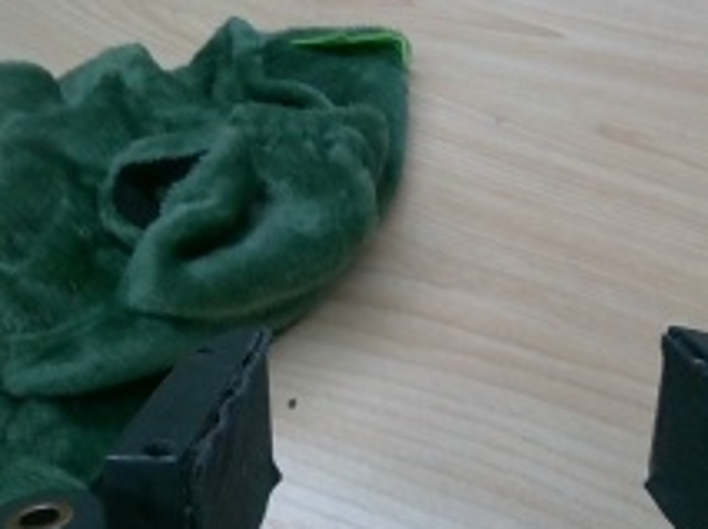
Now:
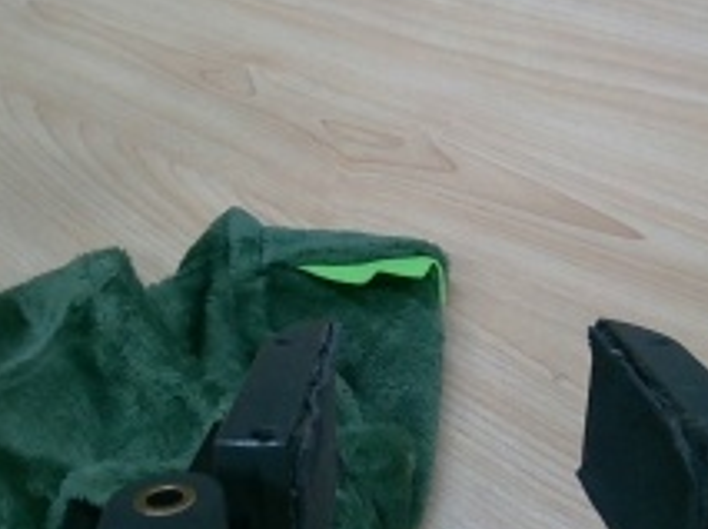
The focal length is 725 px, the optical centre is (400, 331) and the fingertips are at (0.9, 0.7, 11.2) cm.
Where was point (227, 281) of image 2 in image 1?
[231, 56]
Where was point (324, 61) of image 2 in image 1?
out of view
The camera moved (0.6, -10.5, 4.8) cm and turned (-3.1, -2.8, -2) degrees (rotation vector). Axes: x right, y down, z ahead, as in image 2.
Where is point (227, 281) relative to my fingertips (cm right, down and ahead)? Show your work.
Match in image 1: (231, 56)
Lens distortion: small
Corrected for the turn = (231, 56) rotated by (3.1, 2.8, 2) degrees = (275, 8)
Parallax in y = 8 - 281 = -273 px
Pixels from centre = 8 - 331 = -323 px
Depth = (focal length * move down - pixels from centre * move ahead) / parallax = (725 * (-10.5) - (-323) * 4.8) / (-273) = (-7612.5 - (-1550.4)) / (-273) = -6062.1 / (-273) = 22.2 cm
Right of the camera = (x - centre x) * depth / focal length = (227 - 400) * 22.2 / 725 = -5.3 cm
Down from the camera = (y - centre y) * depth / focal length = (281 - 331) * 22.2 / 725 = -1.5 cm
Offset = (right, down, depth) - fingertips = (-5.3, -1.5, 22.2) - (0.9, 0.7, 11.2) = (-6.2, -2.2, 11.0) cm
Between the fingers? no
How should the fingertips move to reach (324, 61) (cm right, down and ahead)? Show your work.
Match in image 1: out of view, so can't triangulate
Depth ≈ 31.5 cm
Right of the camera = (x - centre x) * depth / focal length = (324 - 400) * 31.5 / 725 = -3.3 cm
Down from the camera = (y - centre y) * depth / focal length = (61 - 331) * 31.5 / 725 = -11.7 cm
Offset = (right, down, depth) - fingertips = (-3.3, -11.7, 31.5) - (0.9, 0.7, 11.2) = (-4.2, -12.4, 20.3) cm
Between the fingers? no
